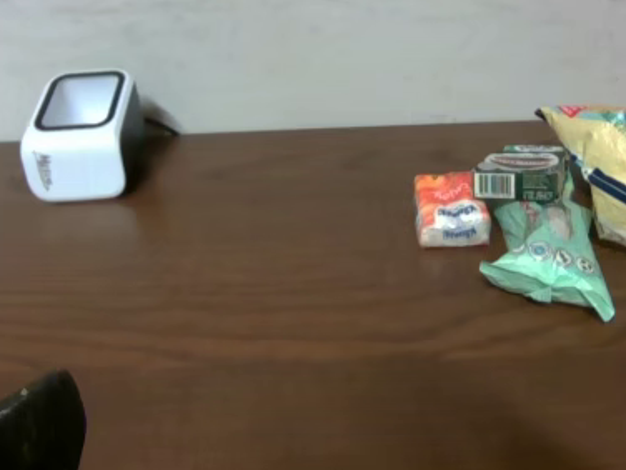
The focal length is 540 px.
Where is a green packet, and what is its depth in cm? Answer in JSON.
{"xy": [546, 270], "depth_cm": 33.8}
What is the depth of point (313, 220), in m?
0.45
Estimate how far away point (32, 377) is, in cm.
32.0
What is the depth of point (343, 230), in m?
0.44
